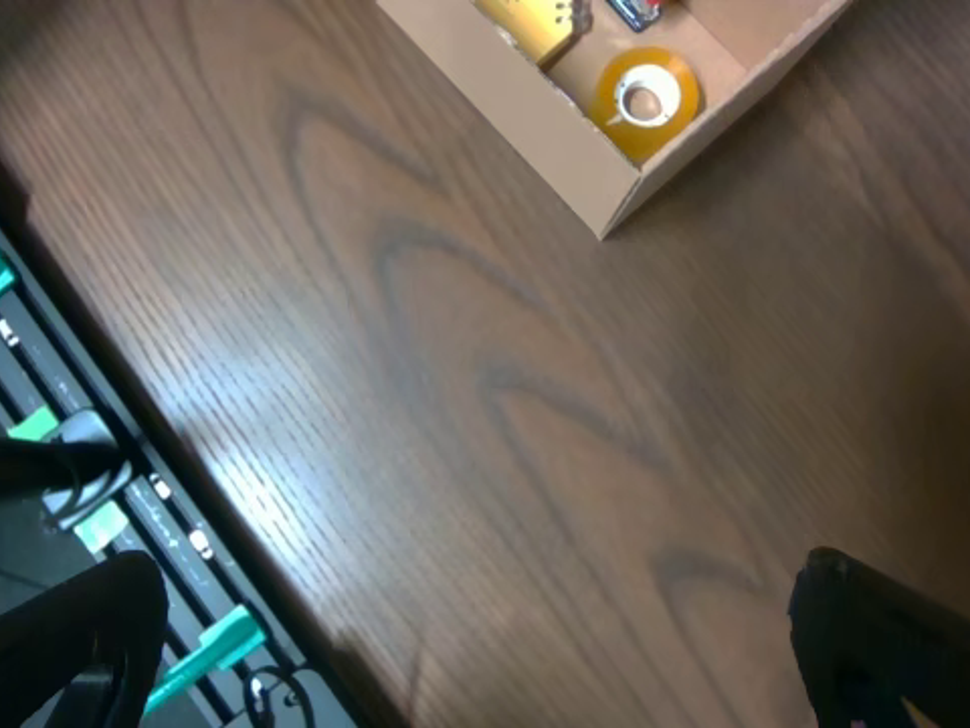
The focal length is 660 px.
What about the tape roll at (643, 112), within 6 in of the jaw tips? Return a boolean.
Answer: False
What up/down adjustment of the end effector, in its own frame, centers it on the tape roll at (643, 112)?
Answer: Up by 1.8 in
